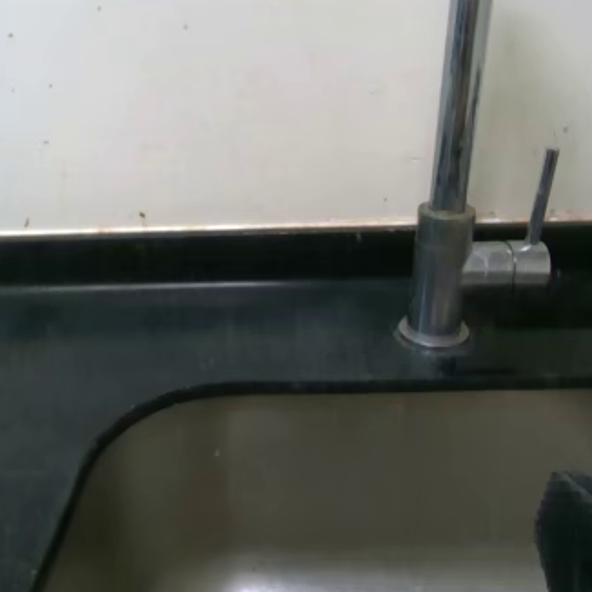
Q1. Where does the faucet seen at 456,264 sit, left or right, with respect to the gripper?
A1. Right!

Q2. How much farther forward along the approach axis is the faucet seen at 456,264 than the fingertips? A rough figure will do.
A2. 28 cm from the fingertips.

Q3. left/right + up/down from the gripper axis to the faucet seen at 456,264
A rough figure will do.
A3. It's 13 cm right and 10 cm down in the gripper's frame.

